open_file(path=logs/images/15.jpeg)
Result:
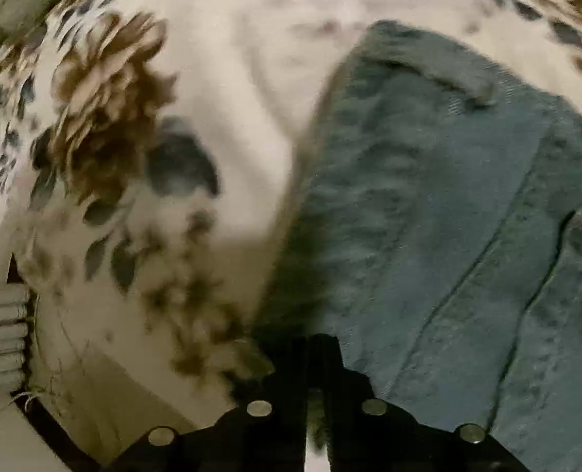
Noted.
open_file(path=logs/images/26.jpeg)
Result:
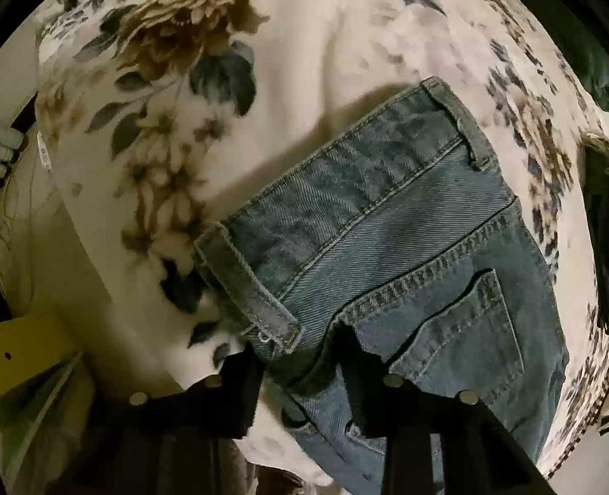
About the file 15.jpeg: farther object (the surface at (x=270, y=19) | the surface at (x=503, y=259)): The surface at (x=270, y=19).
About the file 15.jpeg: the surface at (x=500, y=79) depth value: 10.7 centimetres.
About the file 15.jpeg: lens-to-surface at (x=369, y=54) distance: 11.8 centimetres.
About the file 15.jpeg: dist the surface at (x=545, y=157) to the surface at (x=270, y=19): 15.9 centimetres.
